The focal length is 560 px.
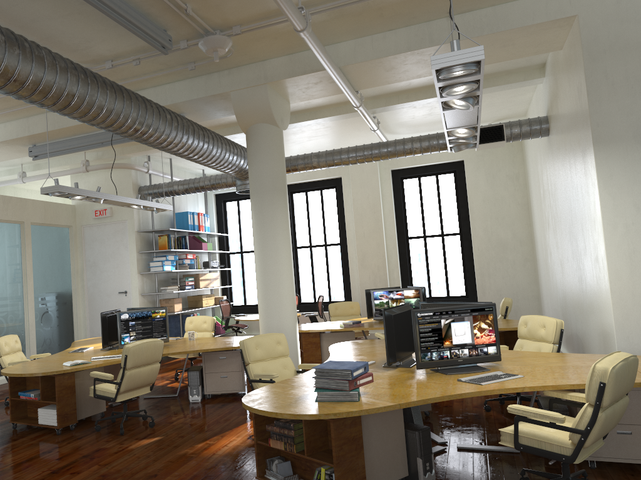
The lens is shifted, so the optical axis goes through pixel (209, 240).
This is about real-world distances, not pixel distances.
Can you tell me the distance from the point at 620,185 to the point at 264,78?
4070 millimetres

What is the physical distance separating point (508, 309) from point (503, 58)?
4202mm

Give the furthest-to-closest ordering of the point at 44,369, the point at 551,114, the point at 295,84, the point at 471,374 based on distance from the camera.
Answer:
the point at 551,114 → the point at 295,84 → the point at 44,369 → the point at 471,374

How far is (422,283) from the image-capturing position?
19.7 metres

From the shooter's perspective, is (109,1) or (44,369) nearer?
(109,1)

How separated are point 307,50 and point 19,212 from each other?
21.6 ft

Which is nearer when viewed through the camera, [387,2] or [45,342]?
[387,2]

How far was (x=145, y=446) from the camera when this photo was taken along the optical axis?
568 centimetres

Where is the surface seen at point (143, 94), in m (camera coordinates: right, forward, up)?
(-0.95, 7.97, 2.09)

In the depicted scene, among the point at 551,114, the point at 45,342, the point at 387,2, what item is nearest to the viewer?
the point at 387,2

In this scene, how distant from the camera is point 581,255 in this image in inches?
268

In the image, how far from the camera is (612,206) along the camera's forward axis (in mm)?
5557

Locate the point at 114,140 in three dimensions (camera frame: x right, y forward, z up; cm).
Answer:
(-150, 879, 157)

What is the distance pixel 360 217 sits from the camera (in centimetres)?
1316

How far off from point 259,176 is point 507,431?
449cm

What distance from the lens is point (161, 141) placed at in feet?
22.0

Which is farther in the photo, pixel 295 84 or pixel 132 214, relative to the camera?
pixel 132 214

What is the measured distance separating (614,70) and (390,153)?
3.78 m

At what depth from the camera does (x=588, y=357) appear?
4.97 metres

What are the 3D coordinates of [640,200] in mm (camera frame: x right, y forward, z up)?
(4241, 5462, 385)

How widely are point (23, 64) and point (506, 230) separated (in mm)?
11054

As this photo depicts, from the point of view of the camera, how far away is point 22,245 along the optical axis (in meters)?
11.0

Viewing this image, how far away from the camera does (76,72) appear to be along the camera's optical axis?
5.08 meters
